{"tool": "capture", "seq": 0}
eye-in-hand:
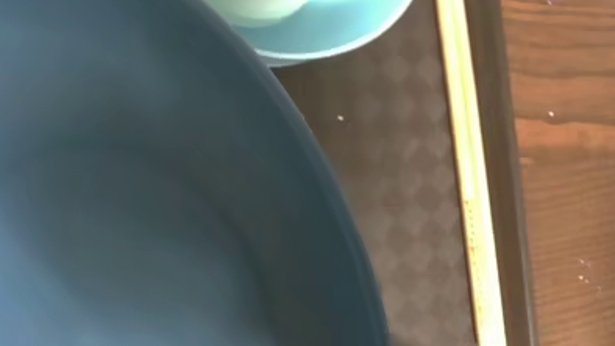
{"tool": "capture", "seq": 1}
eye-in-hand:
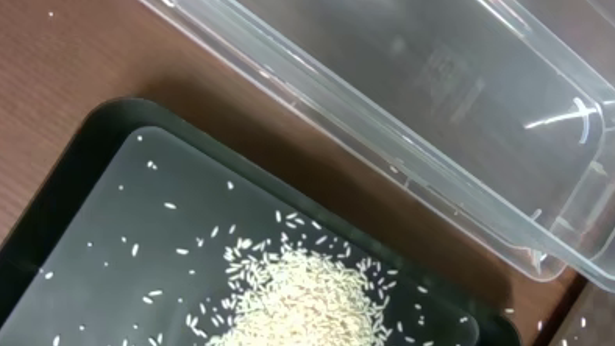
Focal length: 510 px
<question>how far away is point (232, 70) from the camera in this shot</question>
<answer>0.308 metres</answer>
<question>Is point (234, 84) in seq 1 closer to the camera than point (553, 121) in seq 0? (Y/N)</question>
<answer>N</answer>
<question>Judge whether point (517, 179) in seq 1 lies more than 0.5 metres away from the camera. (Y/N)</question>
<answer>N</answer>
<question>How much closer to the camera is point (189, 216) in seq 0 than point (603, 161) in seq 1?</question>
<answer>0.181 metres</answer>
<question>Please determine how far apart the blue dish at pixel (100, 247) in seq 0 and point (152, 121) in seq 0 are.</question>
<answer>0.041 metres</answer>
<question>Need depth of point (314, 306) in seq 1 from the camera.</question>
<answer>0.305 metres</answer>
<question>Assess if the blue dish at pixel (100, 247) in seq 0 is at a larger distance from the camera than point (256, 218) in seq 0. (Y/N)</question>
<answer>Y</answer>
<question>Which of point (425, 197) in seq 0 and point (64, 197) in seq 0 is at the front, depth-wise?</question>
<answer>point (64, 197) in seq 0</answer>
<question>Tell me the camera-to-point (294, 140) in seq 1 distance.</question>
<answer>0.310 metres</answer>
